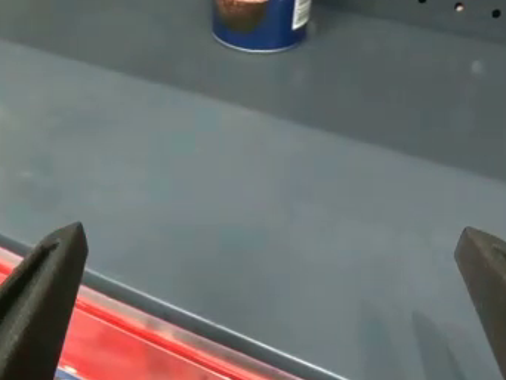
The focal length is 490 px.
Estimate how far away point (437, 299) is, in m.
0.207
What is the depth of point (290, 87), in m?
0.311
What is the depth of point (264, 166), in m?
0.262
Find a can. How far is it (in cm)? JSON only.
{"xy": [261, 17], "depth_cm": 33.4}
